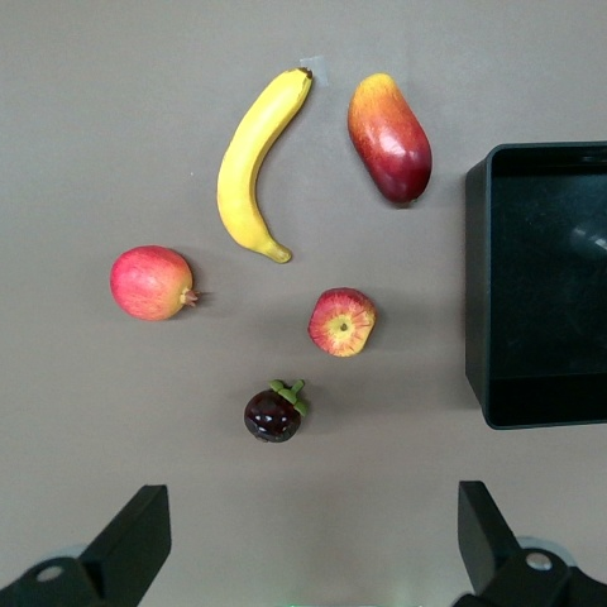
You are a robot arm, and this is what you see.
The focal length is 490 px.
In image pixels, stepping by dx = x of the oblong red-yellow fruit located at [387, 135] minus x of the banana moves you which way, right or left?
=> right
If a robot asked for the rightmost of the banana and the oblong red-yellow fruit located at [387, 135] picked the banana, did it make a mistake?
=> yes
With x counting up from the image's left edge, would assigning the apple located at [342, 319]'s x to the pinkish-red round fruit located at [151, 277] by mistake give an x that is too large or too small?
=> too large
